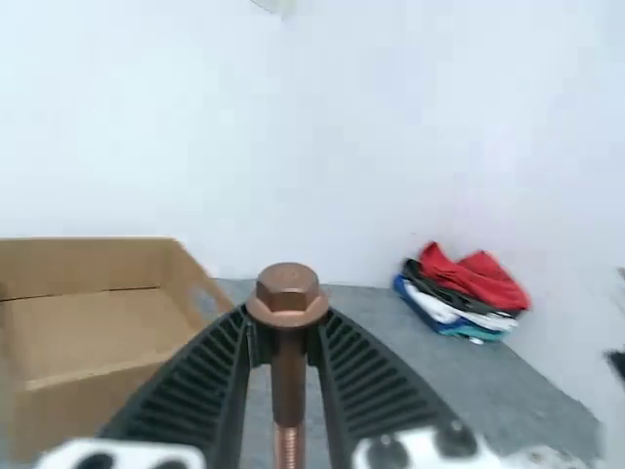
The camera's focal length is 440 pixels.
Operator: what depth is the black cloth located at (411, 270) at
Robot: 31.3 inches
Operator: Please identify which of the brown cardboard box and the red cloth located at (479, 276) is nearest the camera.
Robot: the brown cardboard box
